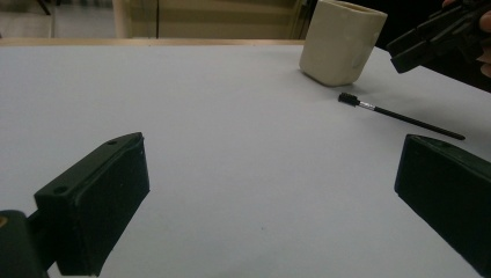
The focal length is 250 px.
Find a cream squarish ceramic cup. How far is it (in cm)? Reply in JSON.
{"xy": [346, 24], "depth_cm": 33.4}
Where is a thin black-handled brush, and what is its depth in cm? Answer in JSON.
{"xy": [349, 99], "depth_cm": 35.1}
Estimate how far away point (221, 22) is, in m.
1.603
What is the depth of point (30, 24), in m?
2.194
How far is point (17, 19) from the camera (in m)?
2.246
